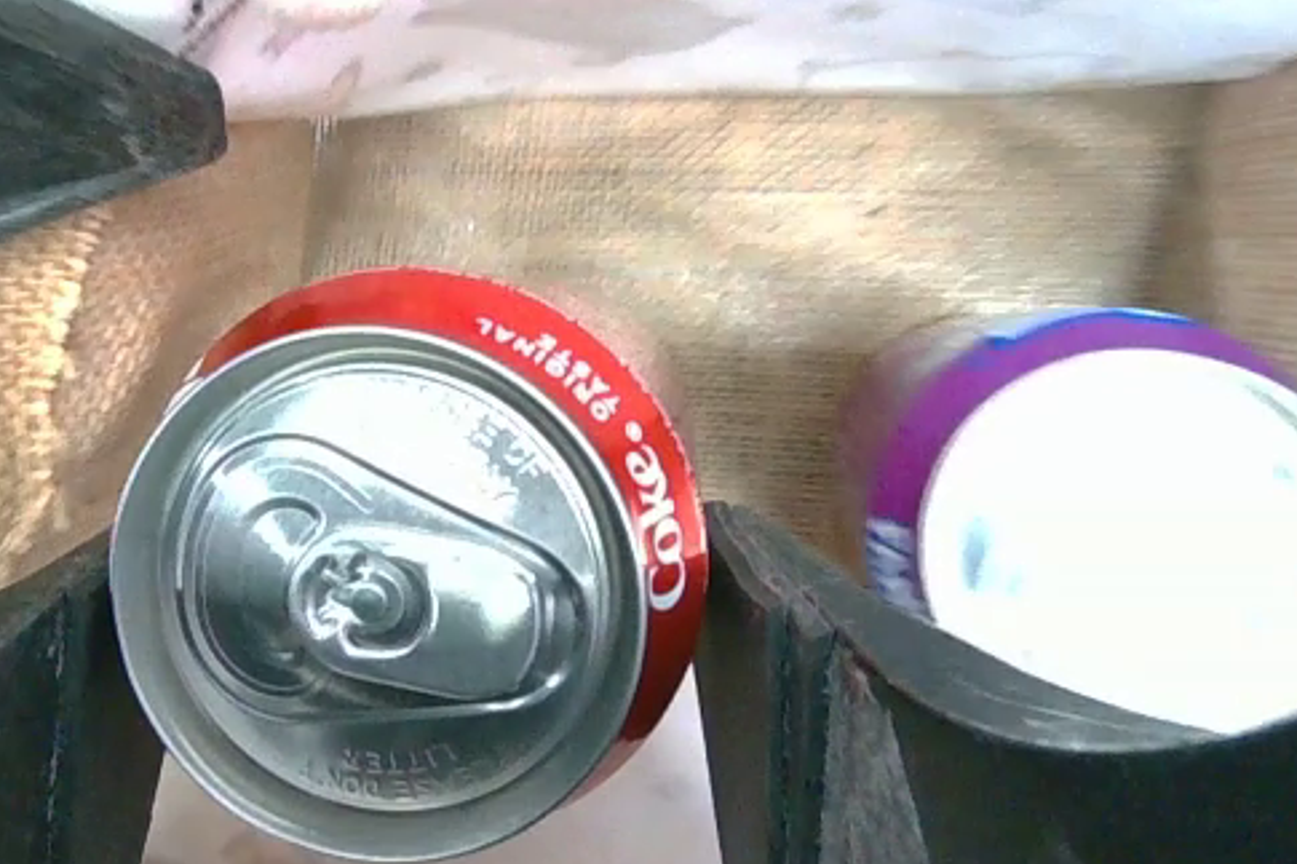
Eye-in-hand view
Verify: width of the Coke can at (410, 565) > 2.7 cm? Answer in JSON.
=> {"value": true}
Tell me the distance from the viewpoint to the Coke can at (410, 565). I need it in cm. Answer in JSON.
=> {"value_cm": 10}
